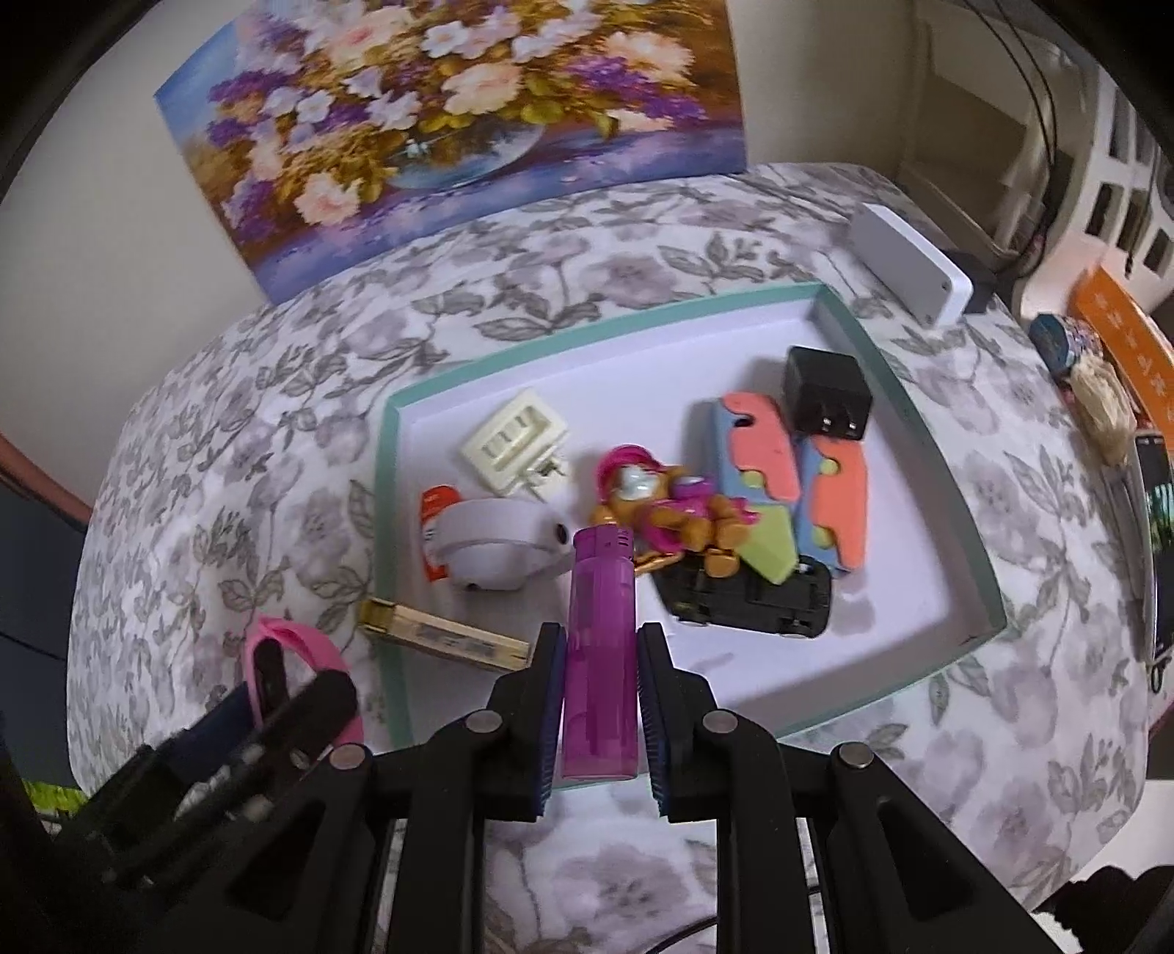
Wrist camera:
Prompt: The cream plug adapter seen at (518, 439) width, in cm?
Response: 5.1 cm

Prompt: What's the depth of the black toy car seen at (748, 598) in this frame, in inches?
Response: 6.9 in

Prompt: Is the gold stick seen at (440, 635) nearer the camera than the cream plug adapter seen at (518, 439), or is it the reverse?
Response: The gold stick

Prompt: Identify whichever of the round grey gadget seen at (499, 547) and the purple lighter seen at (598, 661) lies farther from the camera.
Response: The round grey gadget

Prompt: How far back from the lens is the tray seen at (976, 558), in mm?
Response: 163 mm

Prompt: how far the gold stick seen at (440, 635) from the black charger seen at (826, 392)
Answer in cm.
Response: 20.7 cm

